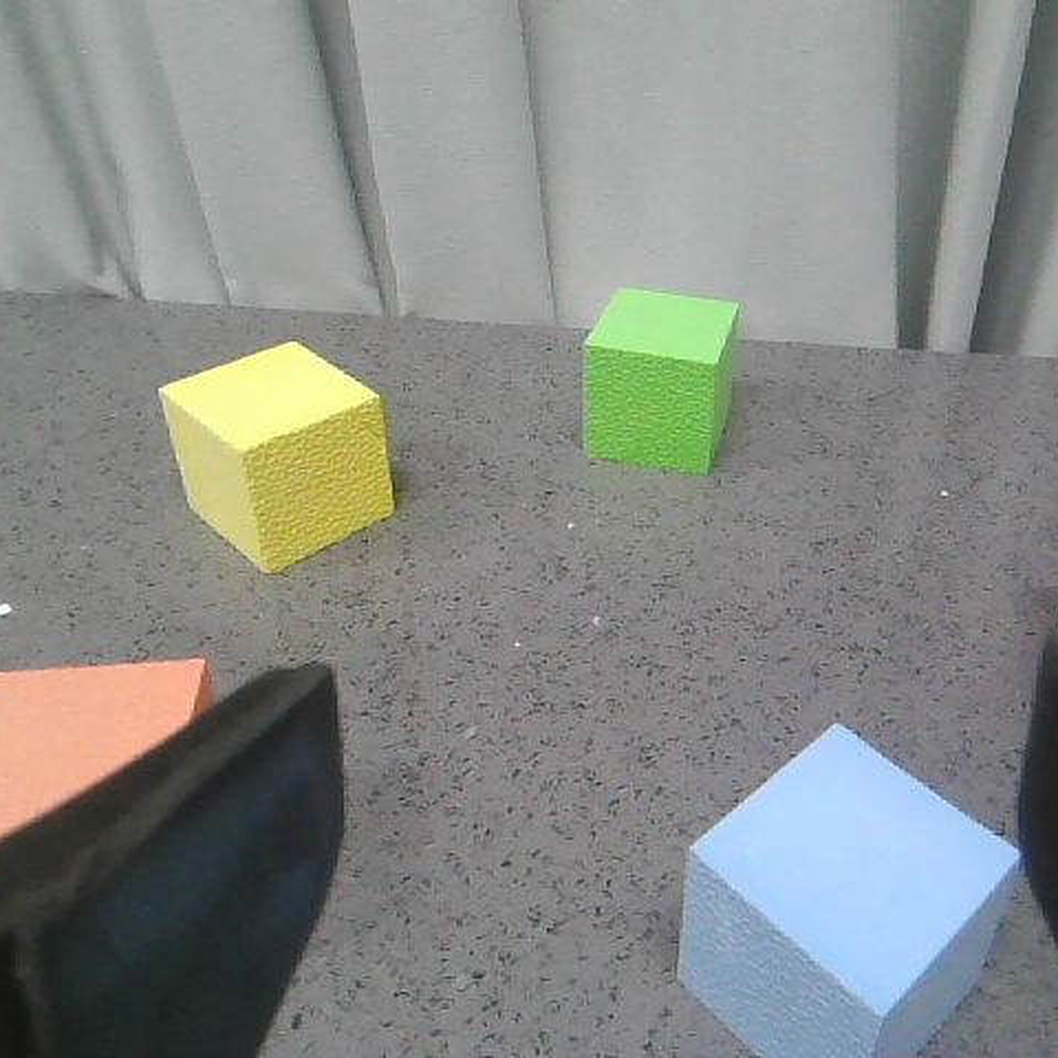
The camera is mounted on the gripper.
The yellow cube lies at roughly 0.41 m from the camera.
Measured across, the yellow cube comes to 0.09 m.
